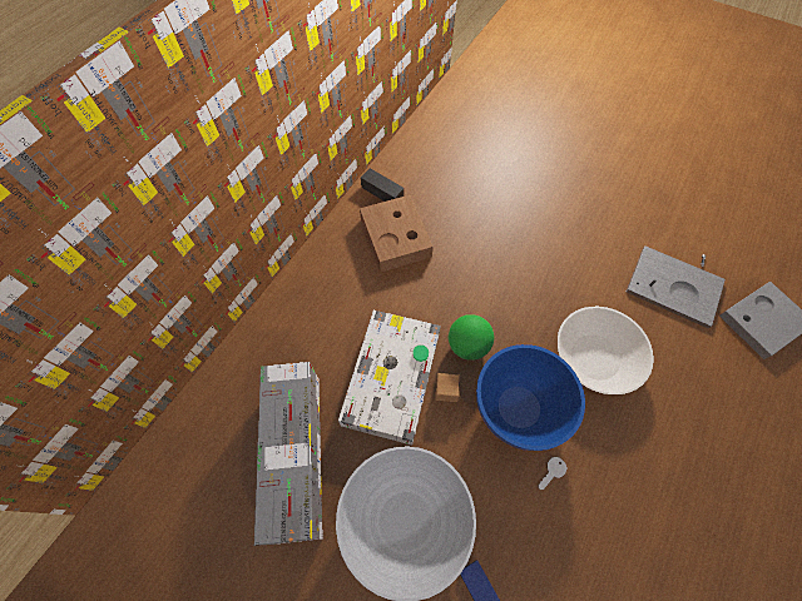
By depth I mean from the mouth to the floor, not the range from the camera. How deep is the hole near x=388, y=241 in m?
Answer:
0.004 m
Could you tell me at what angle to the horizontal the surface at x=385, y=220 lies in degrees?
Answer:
0°
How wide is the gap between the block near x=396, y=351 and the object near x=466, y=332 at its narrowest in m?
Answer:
0.014 m
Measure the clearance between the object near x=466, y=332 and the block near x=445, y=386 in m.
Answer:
0.027 m
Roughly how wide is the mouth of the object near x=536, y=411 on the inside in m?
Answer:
0.129 m
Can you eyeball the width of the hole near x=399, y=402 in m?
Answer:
0.020 m
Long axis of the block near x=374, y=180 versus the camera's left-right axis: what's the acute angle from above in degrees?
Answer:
37°
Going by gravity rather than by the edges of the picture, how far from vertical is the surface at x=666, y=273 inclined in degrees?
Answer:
90°
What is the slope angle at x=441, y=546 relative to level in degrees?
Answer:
41°
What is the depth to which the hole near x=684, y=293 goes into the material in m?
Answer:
0.007 m
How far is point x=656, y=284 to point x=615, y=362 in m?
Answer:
0.158 m
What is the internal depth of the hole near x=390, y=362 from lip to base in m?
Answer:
0.028 m
